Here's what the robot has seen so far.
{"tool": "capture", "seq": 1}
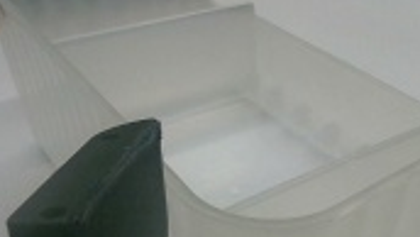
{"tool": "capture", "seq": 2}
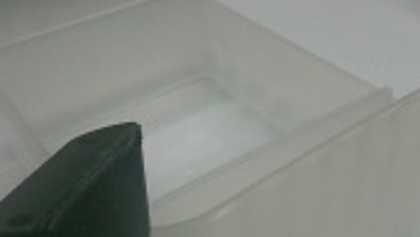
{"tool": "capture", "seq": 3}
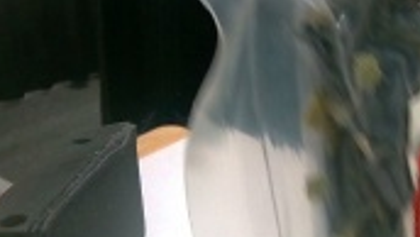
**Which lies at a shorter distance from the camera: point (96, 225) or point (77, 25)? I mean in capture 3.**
Point (96, 225).

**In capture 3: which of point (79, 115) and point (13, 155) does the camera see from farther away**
Point (79, 115).

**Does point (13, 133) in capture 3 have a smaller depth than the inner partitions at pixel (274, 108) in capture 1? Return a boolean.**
False

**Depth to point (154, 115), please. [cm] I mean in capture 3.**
Approx. 162.9 cm.

